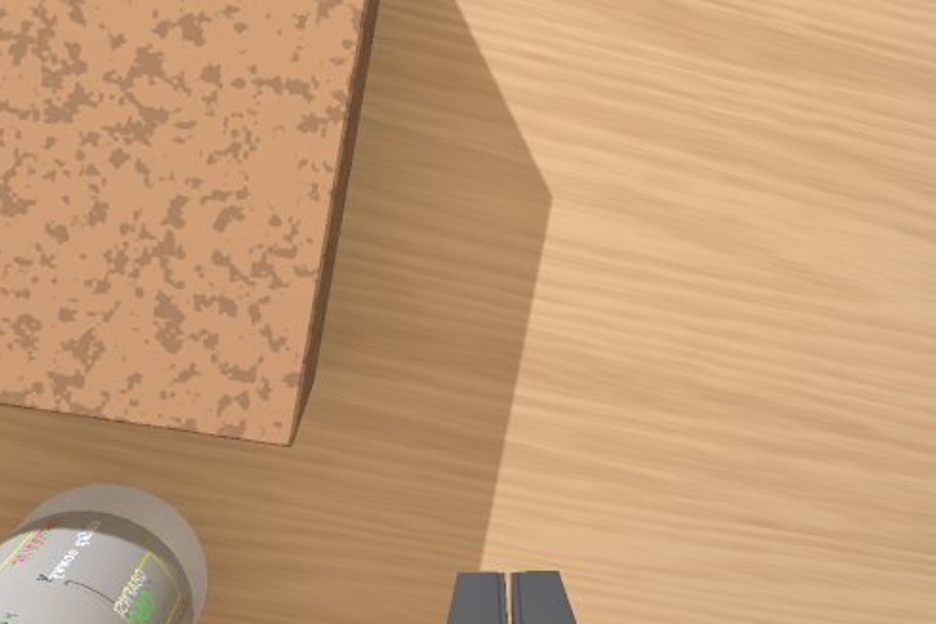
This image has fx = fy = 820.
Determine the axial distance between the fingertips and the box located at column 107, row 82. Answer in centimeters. approx. 6 cm
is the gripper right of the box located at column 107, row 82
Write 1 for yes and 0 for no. 1
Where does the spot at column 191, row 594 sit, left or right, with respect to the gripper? left
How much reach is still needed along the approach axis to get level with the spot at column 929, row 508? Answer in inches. approx. 3 in
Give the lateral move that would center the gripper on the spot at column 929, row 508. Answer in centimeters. right 13 cm
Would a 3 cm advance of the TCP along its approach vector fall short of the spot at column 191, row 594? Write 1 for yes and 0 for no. 1
